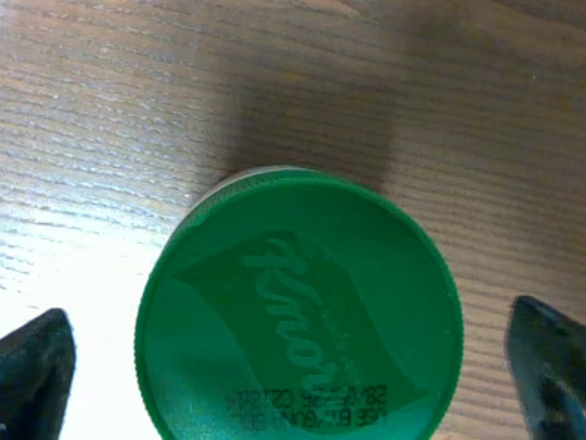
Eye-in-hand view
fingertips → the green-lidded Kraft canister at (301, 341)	0.6 cm
